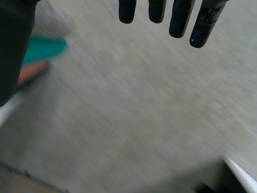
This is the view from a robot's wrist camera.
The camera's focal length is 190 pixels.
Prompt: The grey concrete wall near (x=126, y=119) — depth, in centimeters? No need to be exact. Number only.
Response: 82

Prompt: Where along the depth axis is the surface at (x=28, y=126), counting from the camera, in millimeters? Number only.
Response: 802

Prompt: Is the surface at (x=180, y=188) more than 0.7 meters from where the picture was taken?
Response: Yes

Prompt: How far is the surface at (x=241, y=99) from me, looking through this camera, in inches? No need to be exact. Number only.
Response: 32

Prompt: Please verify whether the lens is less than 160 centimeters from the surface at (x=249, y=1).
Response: Yes

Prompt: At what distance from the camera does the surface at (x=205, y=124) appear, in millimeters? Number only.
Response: 863

